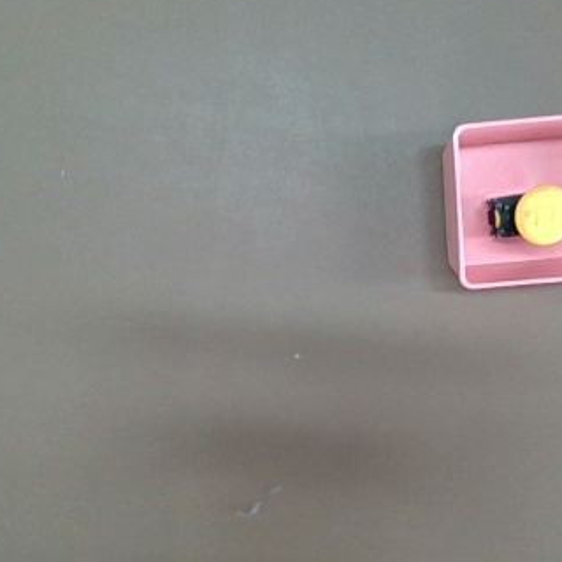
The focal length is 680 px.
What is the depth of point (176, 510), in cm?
56.2
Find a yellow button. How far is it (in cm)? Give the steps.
Location: (543, 211)
Edge pixels: (545, 185), (545, 244)
Apparent size = 244 − 185 = 59 px
True size ≈ 3.8 cm
Depth = focal length × true size ÷ apparent size = 680 × 3.8 ÷ 59 = 43.8 cm
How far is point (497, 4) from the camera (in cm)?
49.4
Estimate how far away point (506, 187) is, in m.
0.514
